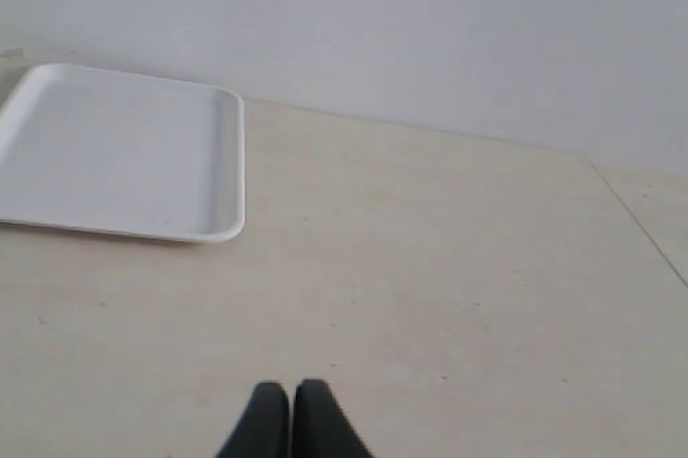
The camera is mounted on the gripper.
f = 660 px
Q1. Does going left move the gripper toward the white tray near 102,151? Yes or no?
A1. yes

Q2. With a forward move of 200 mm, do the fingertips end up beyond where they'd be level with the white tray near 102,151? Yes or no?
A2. no

